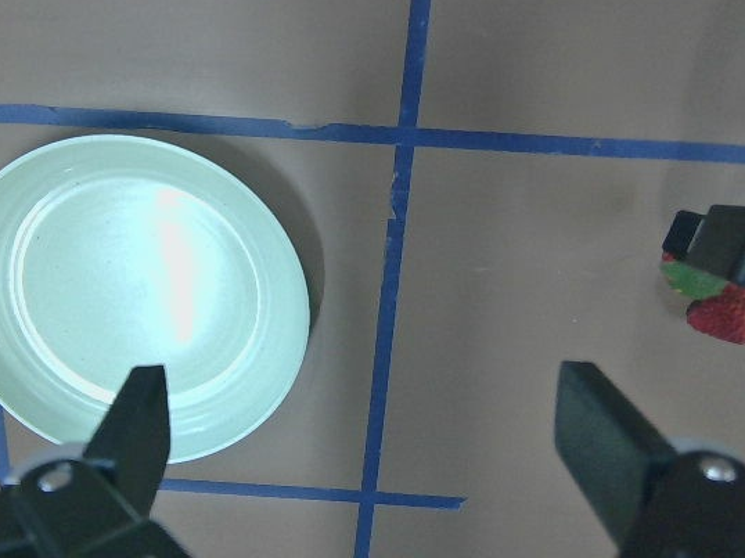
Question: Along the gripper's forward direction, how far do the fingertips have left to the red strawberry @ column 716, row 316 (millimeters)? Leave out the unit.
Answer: 186

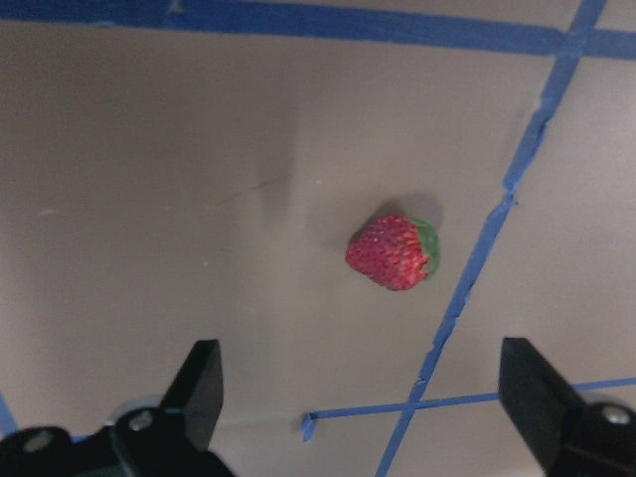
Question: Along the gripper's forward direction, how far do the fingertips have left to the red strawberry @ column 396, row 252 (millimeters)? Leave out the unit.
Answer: 30

